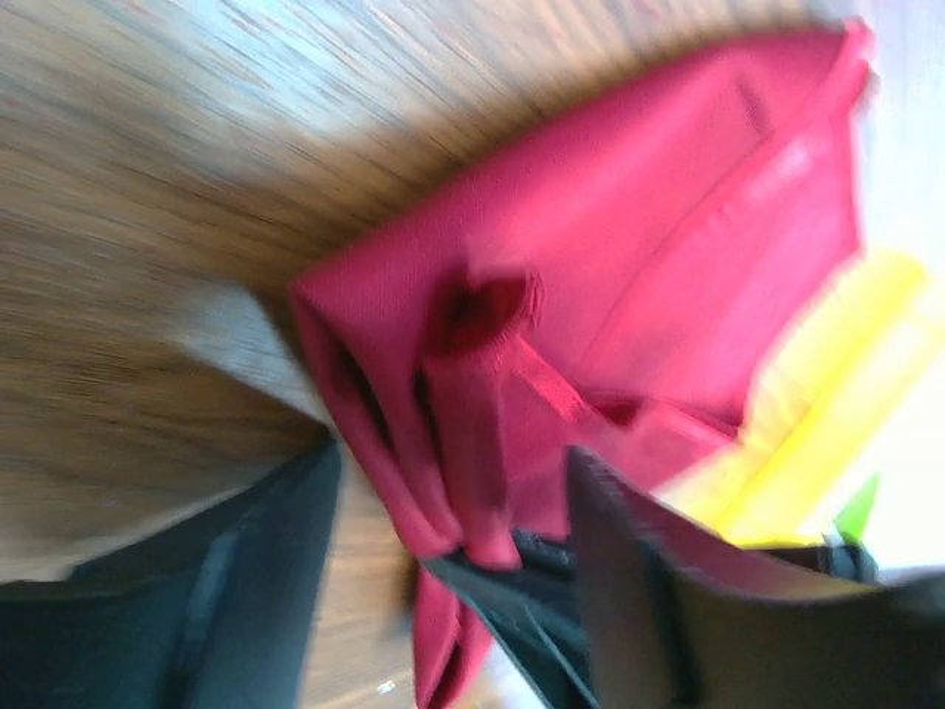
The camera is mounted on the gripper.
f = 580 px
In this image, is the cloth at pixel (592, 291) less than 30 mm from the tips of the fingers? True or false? false
